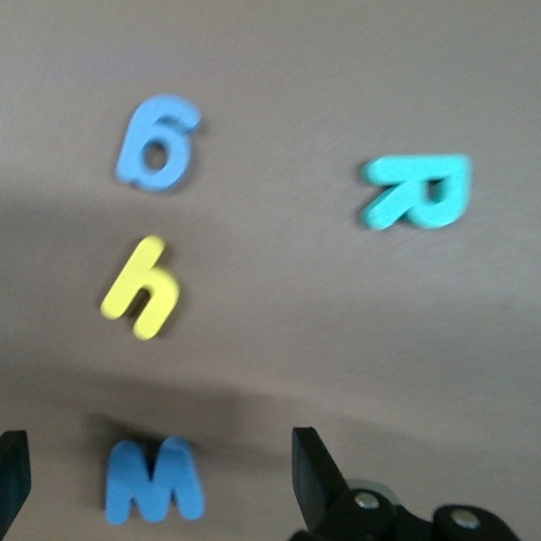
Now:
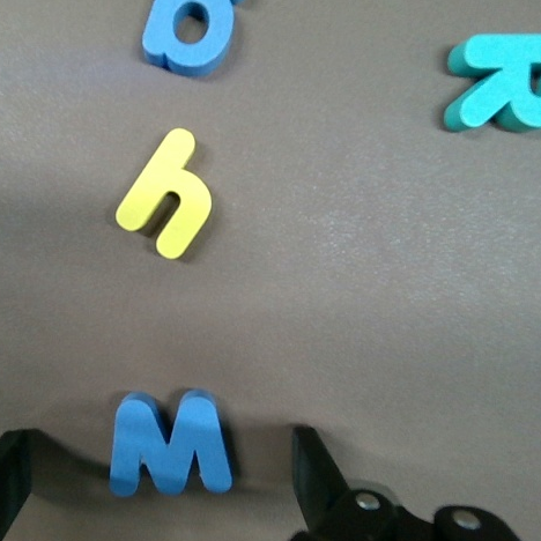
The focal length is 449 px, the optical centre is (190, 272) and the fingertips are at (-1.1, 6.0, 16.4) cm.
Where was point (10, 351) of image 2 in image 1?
[23, 411]
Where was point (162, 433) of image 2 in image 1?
[147, 470]
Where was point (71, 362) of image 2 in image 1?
[71, 418]
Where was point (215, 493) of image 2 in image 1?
[191, 520]
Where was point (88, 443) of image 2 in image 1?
[87, 482]
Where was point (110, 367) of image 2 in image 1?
[103, 421]
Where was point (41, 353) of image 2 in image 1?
[47, 412]
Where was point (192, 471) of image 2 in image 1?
[171, 502]
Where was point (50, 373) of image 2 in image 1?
[55, 428]
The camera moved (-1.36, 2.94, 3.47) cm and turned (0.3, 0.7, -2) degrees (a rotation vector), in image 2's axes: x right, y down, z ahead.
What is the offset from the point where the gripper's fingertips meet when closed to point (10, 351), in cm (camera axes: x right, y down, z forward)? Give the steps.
Match in image 1: (23, 411)
Lens distortion: small
Corrected for the turn = (23, 411) rotated by (-0.3, -0.7, 2) degrees = (12, 408)
Disparity in y = 408 - 351 = 57 px
Pixels from centre = 408 - 272 = 136 px
Depth = (focal length * move down - pixels from centre * move ahead) / disparity = (449 * 2.94 - 136 * 3.47) / 57 = (1320.06 - 471.92) / 57 = 848.14 / 57 = 14.9 cm
Right of the camera = (x - centre x) * depth / focal length = (10 - 190) * 14.9 / 449 = -6.0 cm
Down from the camera = (y - centre y) * depth / focal length = (351 - 272) * 14.9 / 449 = 2.6 cm
Offset = (right, down, depth) - fingertips = (-6.0, 2.6, 14.9) - (-1.1, 6.0, 16.4) = (-4.9, -3.4, -1.5) cm
Is that point where the fingertips would close? no
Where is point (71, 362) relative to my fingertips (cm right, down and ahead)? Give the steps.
Match in image 1: (71, 418)
Lens distortion: small
Corrected for the turn = (71, 418) rotated by (-0.3, -0.7, 2) degrees = (60, 417)
Disparity in y = 417 - 362 = 55 px
Pixels from centre = 417 - 272 = 145 px
Depth = (focal length * move down - pixels from centre * move ahead) / disparity = (449 * 2.94 - 145 * 3.47) / 55 = (1320.06 - 503.15) / 55 = 816.91 / 55 = 14.9 cm
Right of the camera = (x - centre x) * depth / focal length = (71 - 190) * 14.9 / 449 = -3.9 cm
Down from the camera = (y - centre y) * depth / focal length = (362 - 272) * 14.9 / 449 = 3.0 cm
Offset = (right, down, depth) - fingertips = (-3.9, 3.0, 14.9) - (-1.1, 6.0, 16.4) = (-2.8, -3.0, -1.5) cm
Is that point where the fingertips would close? no
